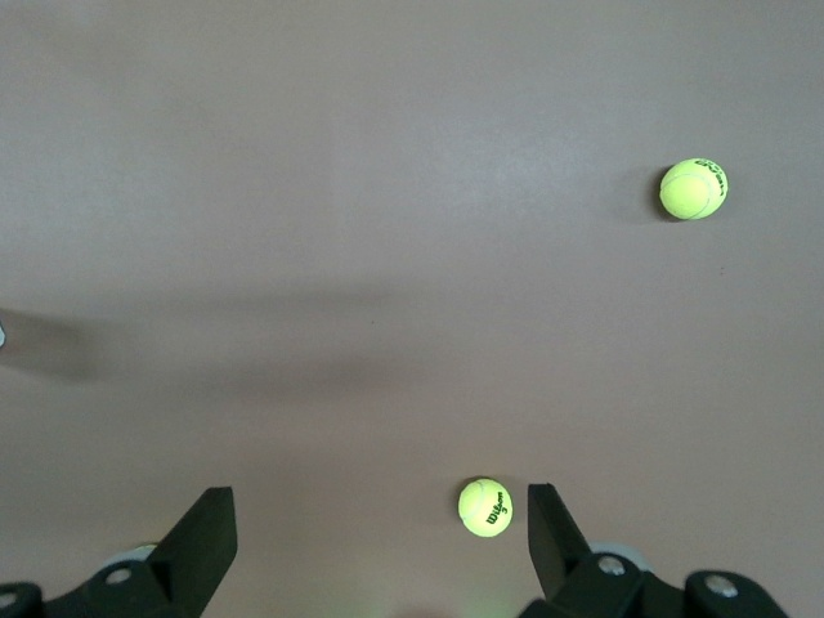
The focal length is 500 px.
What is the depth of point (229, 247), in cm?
61.6
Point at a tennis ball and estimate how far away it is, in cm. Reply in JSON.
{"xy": [693, 186], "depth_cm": 53.8}
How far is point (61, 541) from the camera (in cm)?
69.6
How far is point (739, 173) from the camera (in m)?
0.585
